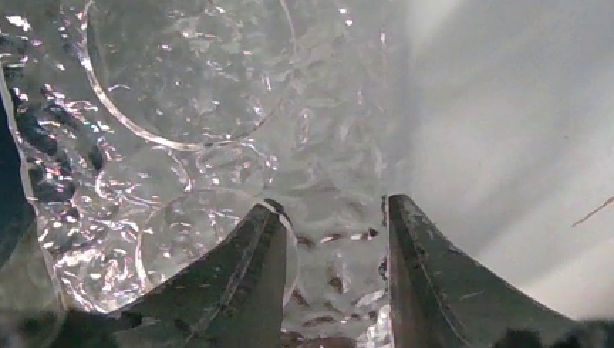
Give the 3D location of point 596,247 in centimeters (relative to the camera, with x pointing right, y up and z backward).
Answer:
(9.9, -2.5, -20.5)

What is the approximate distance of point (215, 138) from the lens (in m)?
0.142

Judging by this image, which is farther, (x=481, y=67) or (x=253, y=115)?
(x=481, y=67)

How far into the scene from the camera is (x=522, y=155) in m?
0.192

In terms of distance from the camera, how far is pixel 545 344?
42 mm

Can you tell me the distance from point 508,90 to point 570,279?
7.5cm

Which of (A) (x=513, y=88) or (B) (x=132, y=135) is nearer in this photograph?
(B) (x=132, y=135)

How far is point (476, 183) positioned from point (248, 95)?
0.303ft

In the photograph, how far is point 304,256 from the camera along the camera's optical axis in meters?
0.153

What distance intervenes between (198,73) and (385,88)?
6.9 cm

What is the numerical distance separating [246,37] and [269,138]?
0.96 inches

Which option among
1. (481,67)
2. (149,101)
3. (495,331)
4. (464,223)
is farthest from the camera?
(464,223)

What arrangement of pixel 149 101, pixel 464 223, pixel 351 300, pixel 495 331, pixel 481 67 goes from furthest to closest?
pixel 464 223 → pixel 481 67 → pixel 351 300 → pixel 149 101 → pixel 495 331

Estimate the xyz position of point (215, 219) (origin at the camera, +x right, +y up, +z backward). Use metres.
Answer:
(-0.022, -0.011, -0.149)

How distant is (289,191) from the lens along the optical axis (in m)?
0.148

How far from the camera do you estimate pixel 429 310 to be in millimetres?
79

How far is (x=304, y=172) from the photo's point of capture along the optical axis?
0.147 meters

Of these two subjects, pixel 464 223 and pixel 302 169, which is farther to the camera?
pixel 464 223

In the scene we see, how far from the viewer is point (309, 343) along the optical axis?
0.161m

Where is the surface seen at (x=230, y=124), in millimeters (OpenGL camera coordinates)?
(-17, 12, -141)

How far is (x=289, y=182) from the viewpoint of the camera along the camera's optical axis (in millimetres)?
147

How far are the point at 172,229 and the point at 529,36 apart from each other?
11.4 centimetres
